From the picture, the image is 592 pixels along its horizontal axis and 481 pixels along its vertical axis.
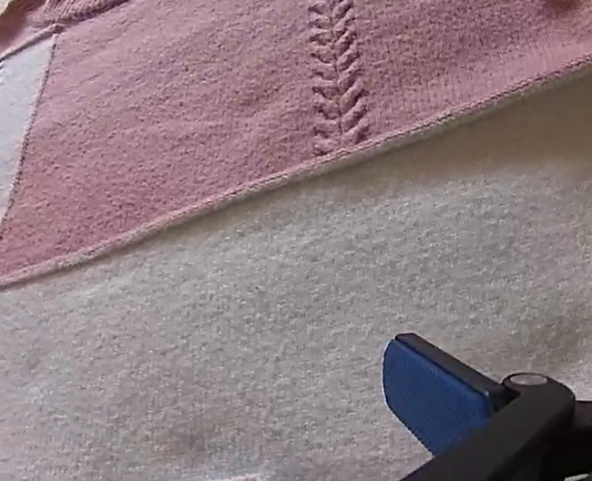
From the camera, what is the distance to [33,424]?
230 mm

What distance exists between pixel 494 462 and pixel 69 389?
0.19m

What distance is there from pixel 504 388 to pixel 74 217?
8.98 inches

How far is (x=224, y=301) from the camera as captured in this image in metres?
0.22

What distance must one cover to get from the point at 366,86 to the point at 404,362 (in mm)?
142

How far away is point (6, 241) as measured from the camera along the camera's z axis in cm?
29.9

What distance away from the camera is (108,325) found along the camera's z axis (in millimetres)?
241

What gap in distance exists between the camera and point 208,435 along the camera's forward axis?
0.654 feet

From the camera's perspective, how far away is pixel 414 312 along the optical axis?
0.19m

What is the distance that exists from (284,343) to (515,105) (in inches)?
4.11

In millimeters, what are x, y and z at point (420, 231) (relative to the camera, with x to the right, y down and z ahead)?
(38, -2, 206)

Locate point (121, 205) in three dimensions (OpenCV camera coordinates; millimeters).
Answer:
(-71, -14, 273)

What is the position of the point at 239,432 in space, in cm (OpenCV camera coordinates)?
(-1.5, 5.6, 19.5)

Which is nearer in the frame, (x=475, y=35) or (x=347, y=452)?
(x=347, y=452)

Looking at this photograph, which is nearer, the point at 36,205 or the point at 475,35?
the point at 475,35

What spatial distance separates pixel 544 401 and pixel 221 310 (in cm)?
14.4

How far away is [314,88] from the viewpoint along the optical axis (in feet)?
0.85

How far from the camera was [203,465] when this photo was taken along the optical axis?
0.637 feet

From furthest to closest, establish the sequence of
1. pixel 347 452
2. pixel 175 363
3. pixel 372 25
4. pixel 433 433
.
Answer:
1. pixel 372 25
2. pixel 175 363
3. pixel 347 452
4. pixel 433 433

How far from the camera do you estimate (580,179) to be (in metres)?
0.19

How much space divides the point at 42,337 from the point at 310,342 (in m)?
0.12

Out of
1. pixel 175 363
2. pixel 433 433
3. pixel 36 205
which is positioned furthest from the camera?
pixel 36 205

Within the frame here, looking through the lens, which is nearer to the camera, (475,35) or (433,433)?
(433,433)
